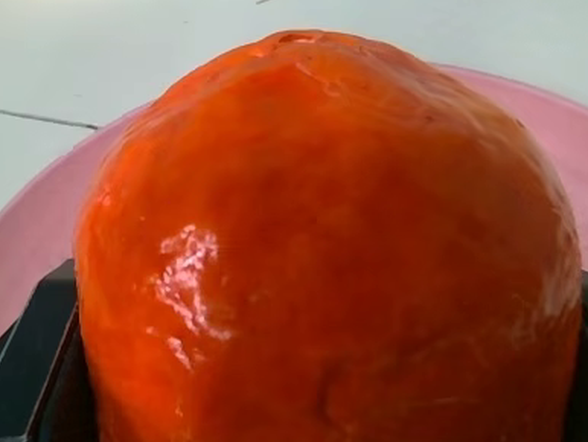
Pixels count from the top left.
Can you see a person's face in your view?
No
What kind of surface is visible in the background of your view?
It is a pale, whitish surface with a thin dark line on it.
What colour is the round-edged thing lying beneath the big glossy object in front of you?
Pink
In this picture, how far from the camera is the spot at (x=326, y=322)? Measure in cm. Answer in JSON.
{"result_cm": 5.7}
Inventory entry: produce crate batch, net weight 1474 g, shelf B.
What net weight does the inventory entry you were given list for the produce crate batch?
1474 g
